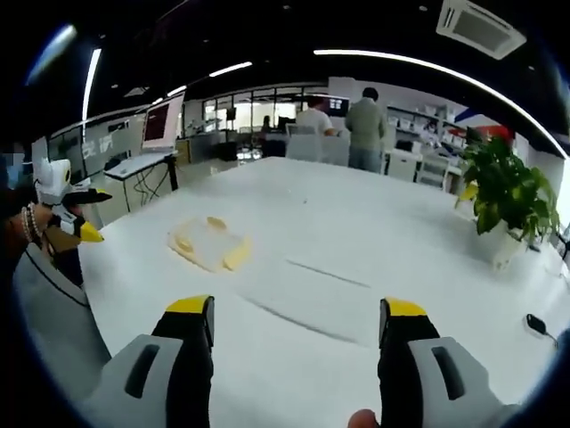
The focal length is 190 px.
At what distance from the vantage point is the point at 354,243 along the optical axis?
38.5 cm

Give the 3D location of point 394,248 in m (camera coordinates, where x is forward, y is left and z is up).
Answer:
(0.370, -0.227, -0.069)

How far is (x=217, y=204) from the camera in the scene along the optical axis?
21.08 inches

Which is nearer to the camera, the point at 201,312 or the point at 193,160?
the point at 201,312

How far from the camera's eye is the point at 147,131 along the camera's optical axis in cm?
65.8

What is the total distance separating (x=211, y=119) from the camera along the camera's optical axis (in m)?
5.021

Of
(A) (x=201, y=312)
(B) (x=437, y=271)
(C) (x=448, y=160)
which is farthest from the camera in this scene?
(C) (x=448, y=160)

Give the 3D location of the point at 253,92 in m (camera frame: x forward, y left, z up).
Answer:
(4.937, 1.231, 3.935)

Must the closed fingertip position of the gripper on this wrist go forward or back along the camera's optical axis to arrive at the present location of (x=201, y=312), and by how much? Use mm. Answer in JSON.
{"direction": "back", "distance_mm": 44}

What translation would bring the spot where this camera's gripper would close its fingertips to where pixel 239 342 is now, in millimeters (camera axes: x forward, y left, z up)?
(62, 77, -100)

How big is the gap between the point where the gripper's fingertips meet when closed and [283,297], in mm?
150

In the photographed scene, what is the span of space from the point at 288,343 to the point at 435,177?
3064 mm

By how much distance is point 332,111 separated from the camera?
285.5 cm

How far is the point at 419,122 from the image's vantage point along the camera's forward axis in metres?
3.911

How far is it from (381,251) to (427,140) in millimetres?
4950

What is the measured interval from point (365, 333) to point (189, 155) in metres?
5.432

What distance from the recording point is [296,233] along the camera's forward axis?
414mm

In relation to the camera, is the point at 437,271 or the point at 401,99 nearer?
the point at 437,271

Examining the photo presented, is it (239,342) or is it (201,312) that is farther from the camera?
(239,342)

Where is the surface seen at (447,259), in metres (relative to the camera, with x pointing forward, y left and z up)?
(0.325, -0.365, -0.099)

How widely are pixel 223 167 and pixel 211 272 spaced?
429.8cm

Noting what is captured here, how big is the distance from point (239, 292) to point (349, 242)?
9.64 inches

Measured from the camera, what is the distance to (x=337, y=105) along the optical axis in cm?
281.1

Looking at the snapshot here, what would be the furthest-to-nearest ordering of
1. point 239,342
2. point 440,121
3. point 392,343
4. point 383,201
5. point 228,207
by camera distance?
point 440,121 > point 383,201 > point 228,207 > point 239,342 > point 392,343

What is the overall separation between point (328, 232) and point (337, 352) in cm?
27.4

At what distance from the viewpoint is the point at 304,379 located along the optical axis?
151mm

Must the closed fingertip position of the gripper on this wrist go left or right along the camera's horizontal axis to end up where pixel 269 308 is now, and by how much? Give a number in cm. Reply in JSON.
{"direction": "left", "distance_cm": 4.3}
